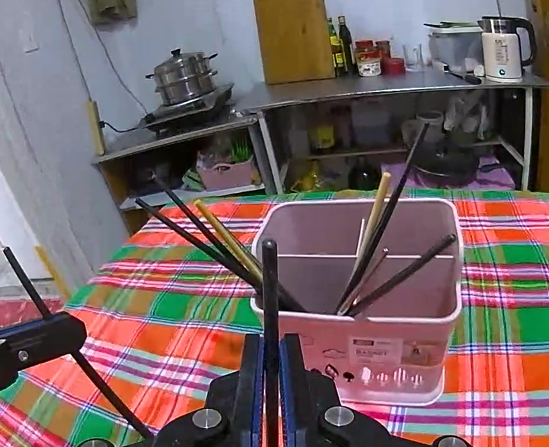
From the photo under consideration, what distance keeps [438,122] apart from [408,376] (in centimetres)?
144.7

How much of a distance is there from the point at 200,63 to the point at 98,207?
74.3 centimetres

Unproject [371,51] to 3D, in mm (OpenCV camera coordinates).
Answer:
(416, -747, 1413)

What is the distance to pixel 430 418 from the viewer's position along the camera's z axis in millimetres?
245

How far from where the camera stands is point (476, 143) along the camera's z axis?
1395 millimetres

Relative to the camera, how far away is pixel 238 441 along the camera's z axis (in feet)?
0.230

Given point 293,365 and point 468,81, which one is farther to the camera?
point 468,81

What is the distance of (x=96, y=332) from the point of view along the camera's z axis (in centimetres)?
42.2

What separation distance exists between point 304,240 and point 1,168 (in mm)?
1343

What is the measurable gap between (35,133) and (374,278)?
4.430 feet

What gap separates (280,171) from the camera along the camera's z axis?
4.666ft

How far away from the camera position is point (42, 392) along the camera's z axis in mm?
348

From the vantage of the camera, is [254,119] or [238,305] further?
[254,119]

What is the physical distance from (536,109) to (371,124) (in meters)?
0.737

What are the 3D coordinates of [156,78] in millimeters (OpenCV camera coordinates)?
(-486, -610, 1383)

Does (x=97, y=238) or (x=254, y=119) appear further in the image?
(x=97, y=238)

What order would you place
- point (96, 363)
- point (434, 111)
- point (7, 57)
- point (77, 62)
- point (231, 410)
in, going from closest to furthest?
1. point (231, 410)
2. point (96, 363)
3. point (7, 57)
4. point (77, 62)
5. point (434, 111)

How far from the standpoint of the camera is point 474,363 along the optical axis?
0.275 metres

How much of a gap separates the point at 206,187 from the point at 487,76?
1.167 metres

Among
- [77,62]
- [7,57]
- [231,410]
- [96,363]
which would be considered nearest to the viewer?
[231,410]

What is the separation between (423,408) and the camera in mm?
256

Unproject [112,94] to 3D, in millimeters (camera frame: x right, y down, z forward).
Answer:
(-754, -621, 1531)

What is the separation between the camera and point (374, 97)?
4.842ft
